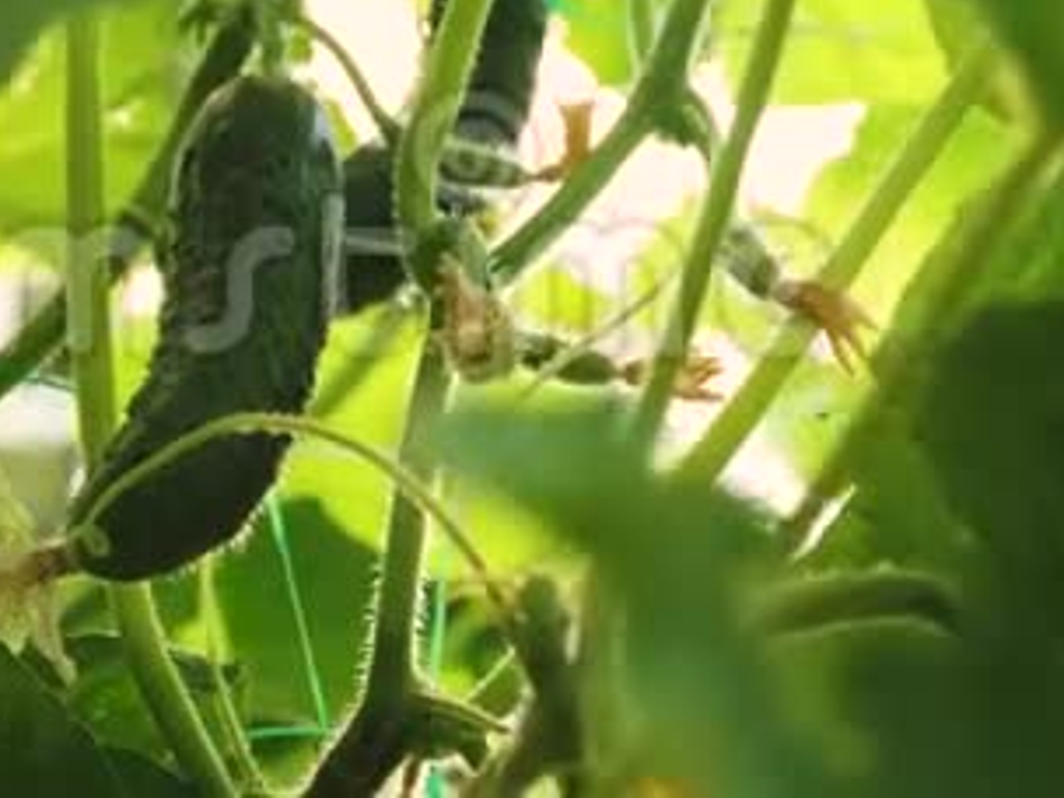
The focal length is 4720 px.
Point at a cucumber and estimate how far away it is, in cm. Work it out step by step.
Pixel: (222, 330)
Endpoints: (145, 579), (295, 85)
Apparent size = √((295 - 145)² + (579 - 85)²) = 516 px
Real size ≈ 10.1 cm
Depth = focal length · real size / apparent size = 4720 · 10.1 / 516 = 92.4 cm
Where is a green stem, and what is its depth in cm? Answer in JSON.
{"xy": [733, 162], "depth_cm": 84.5}
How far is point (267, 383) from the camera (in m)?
0.91
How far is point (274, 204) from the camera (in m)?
0.94
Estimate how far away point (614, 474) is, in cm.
60.8
